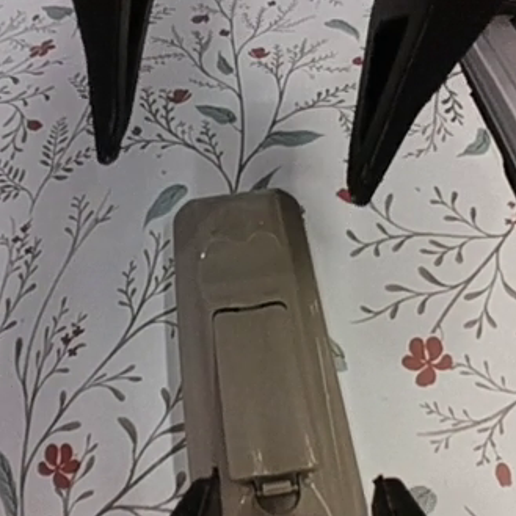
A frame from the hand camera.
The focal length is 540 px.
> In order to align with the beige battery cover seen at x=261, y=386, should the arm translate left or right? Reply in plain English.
Compared with the jaws, the beige battery cover seen at x=261, y=386 is off to the left.
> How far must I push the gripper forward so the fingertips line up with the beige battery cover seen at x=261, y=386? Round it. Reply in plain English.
Depth-wise, along the approach, the beige battery cover seen at x=261, y=386 lies in front of the fingers by 2 inches.
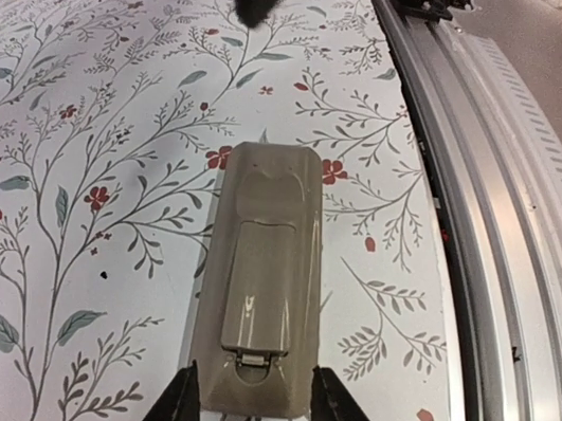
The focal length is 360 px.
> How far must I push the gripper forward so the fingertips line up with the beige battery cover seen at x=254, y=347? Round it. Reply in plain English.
Depth-wise, along the approach, the beige battery cover seen at x=254, y=347 lies in front of the fingers by 1 inch.
